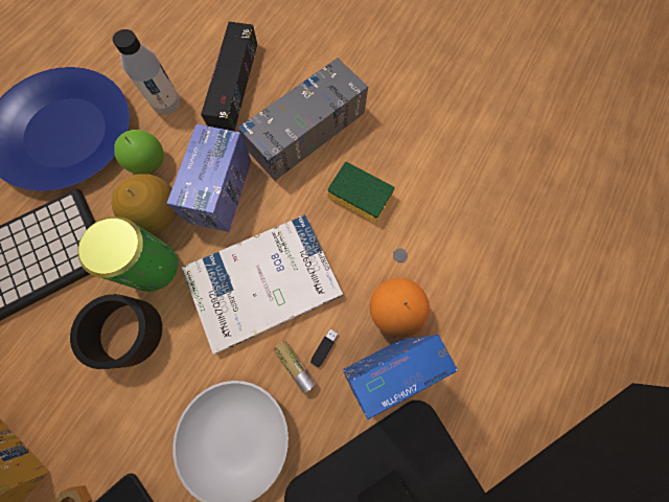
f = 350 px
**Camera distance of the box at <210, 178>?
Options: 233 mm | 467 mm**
467 mm

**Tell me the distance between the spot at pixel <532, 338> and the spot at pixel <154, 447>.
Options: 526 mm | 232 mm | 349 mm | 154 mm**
526 mm

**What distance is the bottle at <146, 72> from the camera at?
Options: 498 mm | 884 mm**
498 mm

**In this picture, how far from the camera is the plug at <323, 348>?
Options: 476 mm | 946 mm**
476 mm

